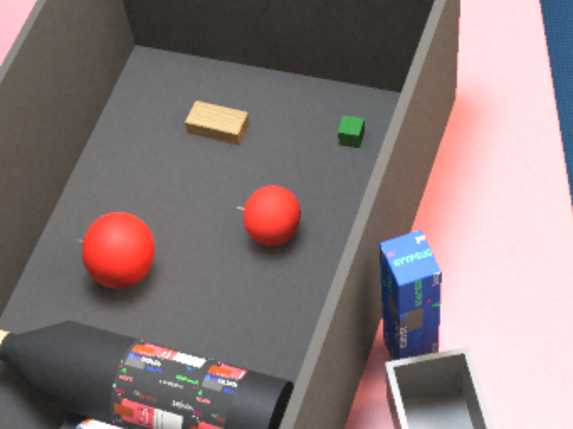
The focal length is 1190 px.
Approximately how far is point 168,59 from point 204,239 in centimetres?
26.5

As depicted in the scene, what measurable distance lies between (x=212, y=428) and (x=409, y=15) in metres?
0.480

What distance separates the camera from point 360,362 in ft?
3.815

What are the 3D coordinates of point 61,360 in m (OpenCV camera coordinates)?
(-0.216, 0.141, 1.129)

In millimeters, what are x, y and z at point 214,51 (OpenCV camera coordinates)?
(-86, -193, 1420)

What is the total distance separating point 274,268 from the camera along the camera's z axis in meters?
1.265

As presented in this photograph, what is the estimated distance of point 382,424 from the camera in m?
1.161

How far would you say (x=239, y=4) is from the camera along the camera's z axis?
1.335 meters

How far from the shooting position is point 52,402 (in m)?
1.147

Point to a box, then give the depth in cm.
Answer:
(410, 296), 105.4 cm

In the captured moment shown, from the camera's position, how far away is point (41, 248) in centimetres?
130.7

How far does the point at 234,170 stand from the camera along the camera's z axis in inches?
52.75

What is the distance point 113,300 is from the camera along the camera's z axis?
1.261m
